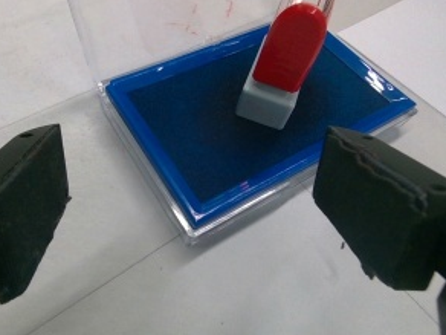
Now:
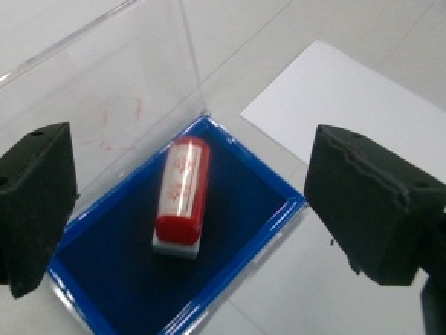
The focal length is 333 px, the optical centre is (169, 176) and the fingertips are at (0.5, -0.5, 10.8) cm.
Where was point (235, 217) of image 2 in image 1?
[330, 105]
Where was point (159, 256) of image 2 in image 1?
[241, 118]
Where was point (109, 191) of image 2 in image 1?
[193, 52]
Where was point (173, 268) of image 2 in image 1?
[255, 132]
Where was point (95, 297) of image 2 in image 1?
[163, 138]
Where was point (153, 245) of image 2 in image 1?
[243, 95]
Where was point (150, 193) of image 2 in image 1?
[237, 65]
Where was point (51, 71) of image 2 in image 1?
out of view
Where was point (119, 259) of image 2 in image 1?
[195, 112]
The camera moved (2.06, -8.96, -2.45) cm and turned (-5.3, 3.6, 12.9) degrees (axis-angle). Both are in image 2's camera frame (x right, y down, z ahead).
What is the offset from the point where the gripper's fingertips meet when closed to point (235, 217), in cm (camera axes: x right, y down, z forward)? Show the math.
Match in image 1: (330, 105)
Lens distortion: small
With the camera's turn undone = (330, 105) rotated by (5.3, -3.6, -12.9) degrees = (286, 42)
Shift in y = 42 - 217 = -175 px
Pixels from centre = 42 - 176 = -134 px
Depth = (focal length × move down - pixels from centre × move ahead) / shift = (333 × (-8.96) - (-134) × (-2.45)) / (-175) = (-2983.68 - 328.3) / (-175) = -3311.98 / (-175) = 18.9 cm
Right of the camera = (x - centre x) × depth / focal length = (235 - 169) × 18.9 / 333 = 3.7 cm
Down from the camera = (y - centre y) × depth / focal length = (217 - 176) × 18.9 / 333 = 2.3 cm
Offset = (right, down, depth) - fingertips = (3.7, 2.3, 18.9) - (0.5, -0.5, 10.8) = (3.2, 2.8, 8.1) cm
Would closing now pinch that exact spot? no
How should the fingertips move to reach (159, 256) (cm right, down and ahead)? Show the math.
Match in image 1: (241, 118)
Lens distortion: small
With the camera's turn undone = (241, 118) rotated by (5.3, -3.6, -12.9) degrees = (203, 74)
Shift in y = 74 - 256 = -182 px
Pixels from centre = 74 - 176 = -102 px
Depth = (focal length × move down - pixels from centre × move ahead) / shift = (333 × (-8.96) - (-102) × (-2.45)) / (-182) = (-2983.68 - 249.9) / (-182) = -3233.58 / (-182) = 17.8 cm
Right of the camera = (x - centre x) × depth / focal length = (159 - 169) × 17.8 / 333 = -0.5 cm
Down from the camera = (y - centre y) × depth / focal length = (256 - 176) × 17.8 / 333 = 4.3 cm
Offset = (right, down, depth) - fingertips = (-0.5, 4.3, 17.8) - (0.5, -0.5, 10.8) = (-1.0, 4.8, 7.0) cm
Would closing now pinch that exact spot? no
